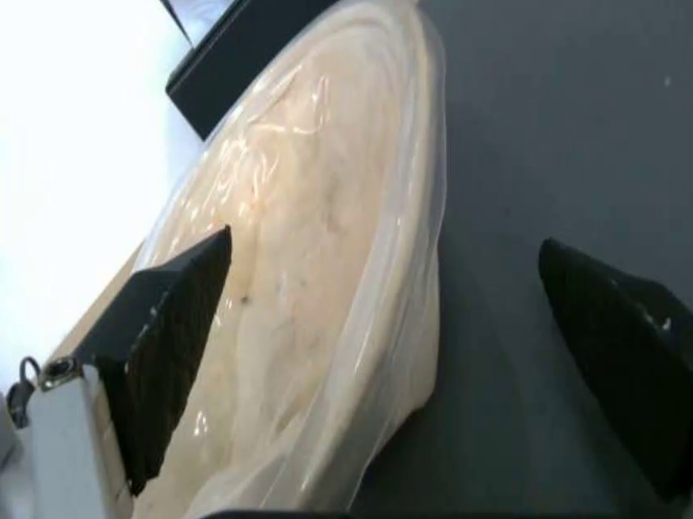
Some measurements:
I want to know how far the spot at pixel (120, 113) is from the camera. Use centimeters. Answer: Its depth is about 52.9 centimeters.
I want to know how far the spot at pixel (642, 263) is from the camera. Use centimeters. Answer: Its depth is about 11.9 centimeters.
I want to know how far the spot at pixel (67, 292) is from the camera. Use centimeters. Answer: Its depth is about 56.4 centimeters.
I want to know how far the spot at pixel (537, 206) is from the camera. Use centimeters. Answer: Its depth is about 15.4 centimeters.
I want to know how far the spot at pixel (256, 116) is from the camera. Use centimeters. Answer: Its depth is about 20.2 centimeters.
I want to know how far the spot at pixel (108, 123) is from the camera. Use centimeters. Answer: Its depth is about 52.7 centimeters.
